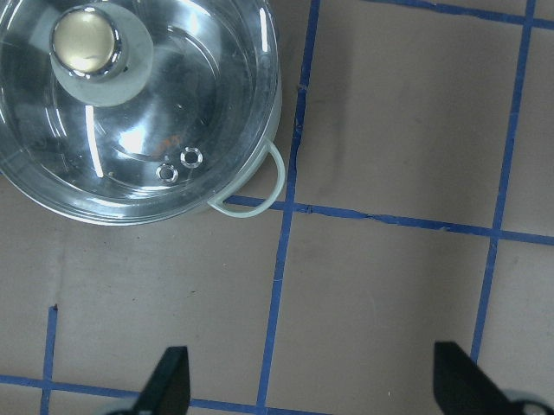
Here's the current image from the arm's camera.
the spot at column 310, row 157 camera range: 44.0 centimetres
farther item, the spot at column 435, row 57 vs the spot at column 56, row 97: the spot at column 435, row 57
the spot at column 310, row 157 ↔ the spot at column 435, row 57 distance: 17.1 centimetres
